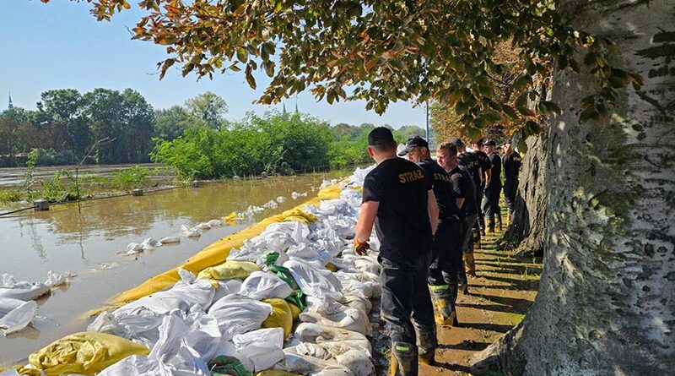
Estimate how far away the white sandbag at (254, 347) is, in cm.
229.7
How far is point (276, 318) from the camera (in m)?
2.834
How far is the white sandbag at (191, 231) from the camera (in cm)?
766.4
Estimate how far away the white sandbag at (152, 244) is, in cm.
668.0
